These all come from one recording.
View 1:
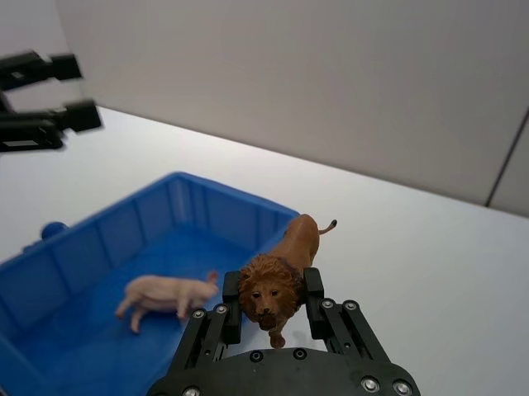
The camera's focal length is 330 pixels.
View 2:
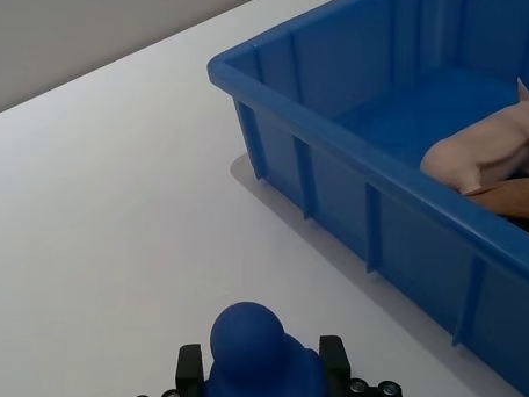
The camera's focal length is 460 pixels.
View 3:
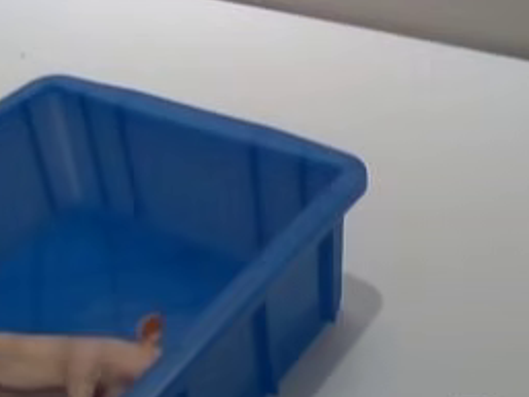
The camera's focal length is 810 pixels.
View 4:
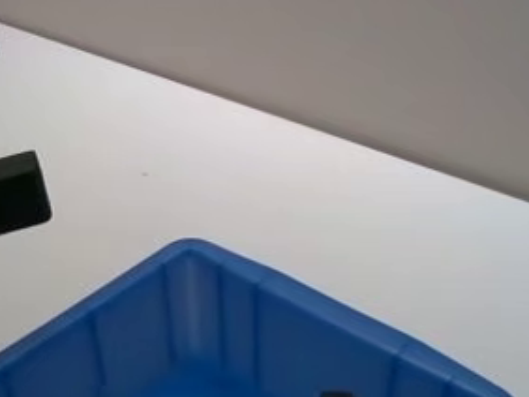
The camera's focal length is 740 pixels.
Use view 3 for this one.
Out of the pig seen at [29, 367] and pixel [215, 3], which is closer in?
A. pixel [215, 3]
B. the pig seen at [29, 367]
B
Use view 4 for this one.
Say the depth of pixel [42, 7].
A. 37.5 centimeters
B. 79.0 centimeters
B
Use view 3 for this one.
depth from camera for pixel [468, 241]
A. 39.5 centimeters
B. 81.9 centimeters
A
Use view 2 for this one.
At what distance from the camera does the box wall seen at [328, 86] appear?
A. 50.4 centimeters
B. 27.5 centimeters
B
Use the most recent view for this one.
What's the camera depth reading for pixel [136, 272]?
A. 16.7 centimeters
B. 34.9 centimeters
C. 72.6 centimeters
B
